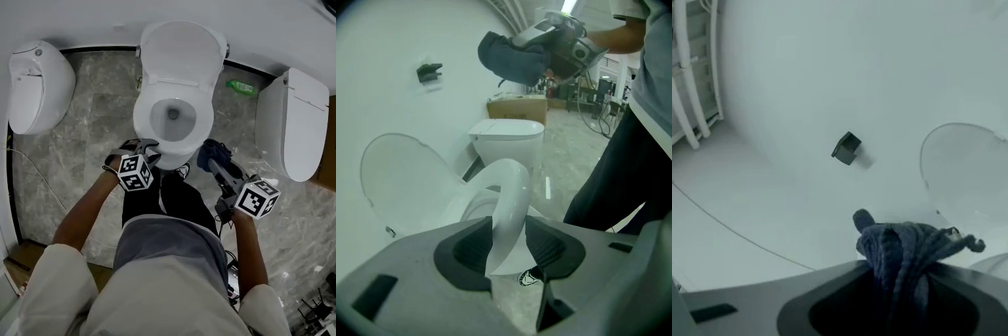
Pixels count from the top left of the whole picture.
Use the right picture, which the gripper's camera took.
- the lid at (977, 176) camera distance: 0.379 m
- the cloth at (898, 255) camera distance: 0.082 m
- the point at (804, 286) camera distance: 0.070 m
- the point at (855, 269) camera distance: 0.088 m
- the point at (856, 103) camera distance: 0.866 m
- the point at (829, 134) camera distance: 1.140 m
